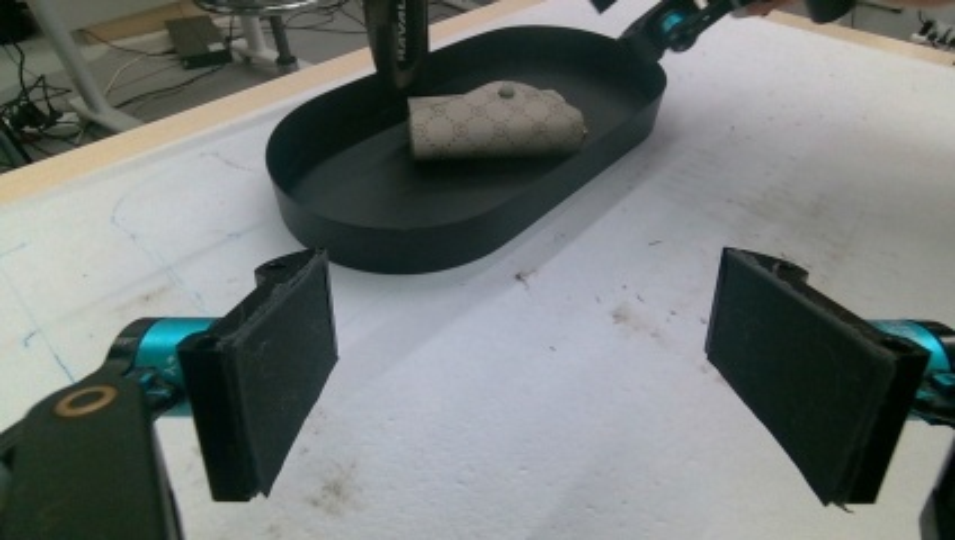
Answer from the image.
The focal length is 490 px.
| the small beige pouch len | 10.8cm |
| depth reading for the small beige pouch | 29.9cm |
